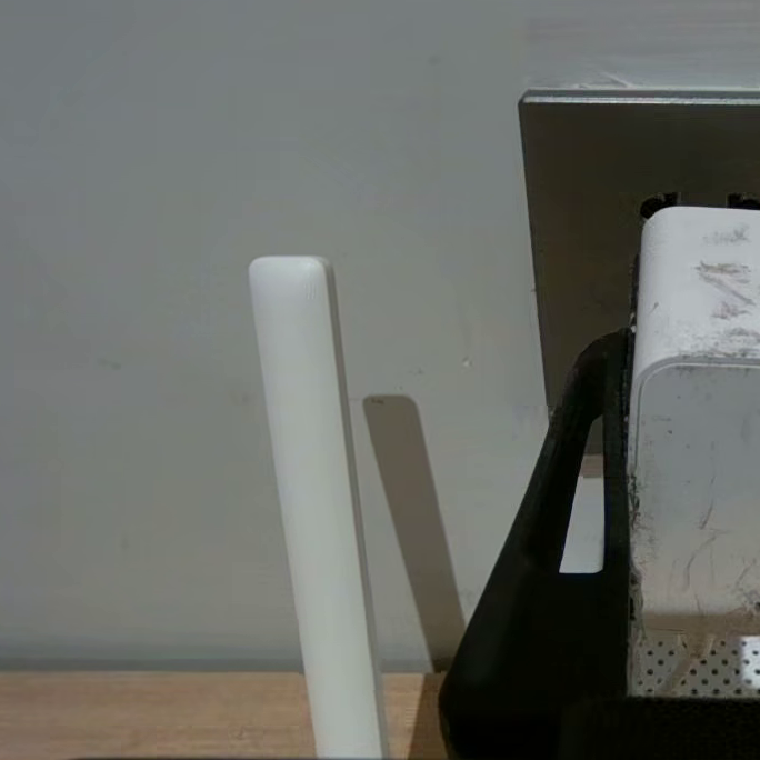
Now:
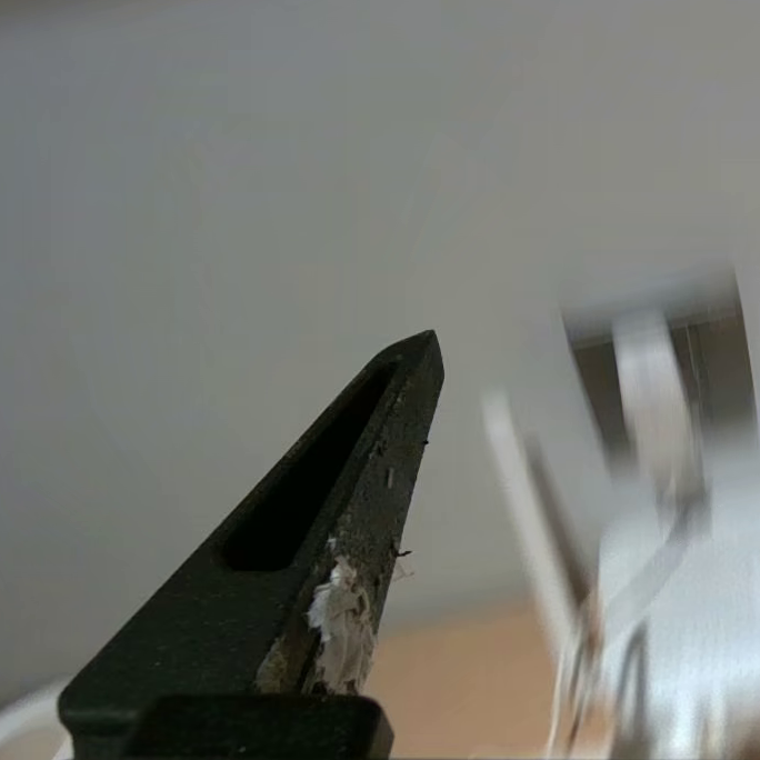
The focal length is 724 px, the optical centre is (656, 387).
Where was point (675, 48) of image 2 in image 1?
out of view
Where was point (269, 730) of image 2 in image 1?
on the gripper
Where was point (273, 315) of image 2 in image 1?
out of view
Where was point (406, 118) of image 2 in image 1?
out of view
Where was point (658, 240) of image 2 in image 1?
out of view
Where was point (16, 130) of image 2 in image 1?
out of view
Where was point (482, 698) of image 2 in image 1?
out of view
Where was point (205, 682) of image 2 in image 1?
on the gripper
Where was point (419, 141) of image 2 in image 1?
out of view
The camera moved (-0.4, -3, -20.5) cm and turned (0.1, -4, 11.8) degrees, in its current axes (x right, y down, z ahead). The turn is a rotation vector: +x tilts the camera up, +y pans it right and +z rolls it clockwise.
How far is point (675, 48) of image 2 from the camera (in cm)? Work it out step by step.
In image 1: out of view, so can't triangulate
Depth ≈ 29.8 cm
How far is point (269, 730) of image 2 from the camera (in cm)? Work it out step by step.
In image 1: it moves with the camera, so can't triangulate
Depth ≈ 5.5 cm
